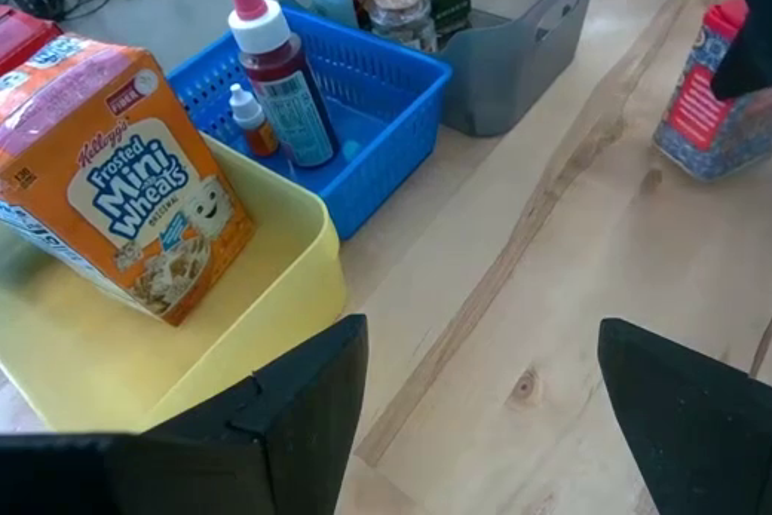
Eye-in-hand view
Which object is farther from the gripper's fingertips in 3D space, the small dropper at (247, 116) or the yellow tray at (186, 345)?
[A] the yellow tray
[B] the small dropper
B
The blue tray at (379, 91) or the tin at (713, 104): which is farther from the fingertips of the gripper?
[A] the tin
[B] the blue tray
B
Should the gripper translate right or left in the image frame to decrease separation from the grey tray at (518, 55)?
[A] left
[B] right
B
In this photo, is the red-filled squeeze bottle at (281, 85) on the left or the right side of the gripper?
[A] left
[B] right
A
Would the gripper's fingertips be short of the grey tray at (518, 55) after a 9.9 cm push forward?
[A] No
[B] Yes
B
